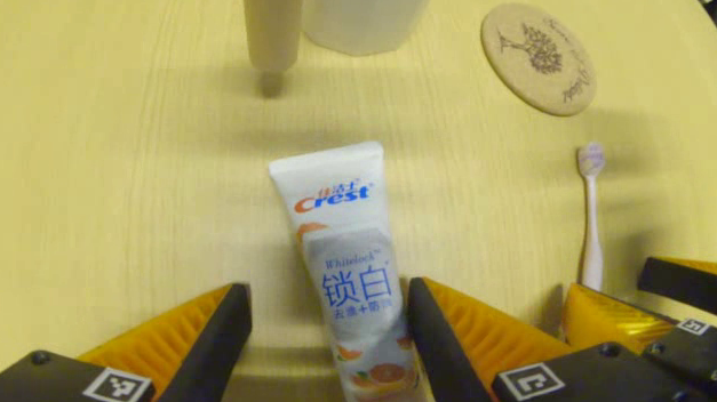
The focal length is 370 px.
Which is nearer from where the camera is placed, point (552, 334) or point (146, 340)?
point (146, 340)

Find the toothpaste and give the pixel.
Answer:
(349, 294)

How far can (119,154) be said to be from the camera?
149 millimetres

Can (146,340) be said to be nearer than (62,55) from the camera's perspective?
Yes

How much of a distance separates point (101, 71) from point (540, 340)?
0.813ft

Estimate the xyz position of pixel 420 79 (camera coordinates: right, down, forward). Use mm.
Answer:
(36, -77, 192)

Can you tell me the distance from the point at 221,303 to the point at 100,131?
117 mm

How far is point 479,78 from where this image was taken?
201 millimetres

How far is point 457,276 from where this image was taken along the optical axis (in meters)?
0.173

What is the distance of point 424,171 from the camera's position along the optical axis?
0.180 meters

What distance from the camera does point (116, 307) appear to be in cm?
13.5

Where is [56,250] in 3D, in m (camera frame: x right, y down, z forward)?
(-0.145, 0.037, 0.132)

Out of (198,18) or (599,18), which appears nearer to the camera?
(198,18)

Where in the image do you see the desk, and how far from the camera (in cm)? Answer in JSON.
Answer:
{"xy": [49, 155], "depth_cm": 13.9}

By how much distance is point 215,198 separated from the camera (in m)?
0.156

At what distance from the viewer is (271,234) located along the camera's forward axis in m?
0.158

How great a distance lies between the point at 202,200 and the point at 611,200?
245 millimetres

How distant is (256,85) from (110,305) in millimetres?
146

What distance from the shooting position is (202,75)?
166 mm
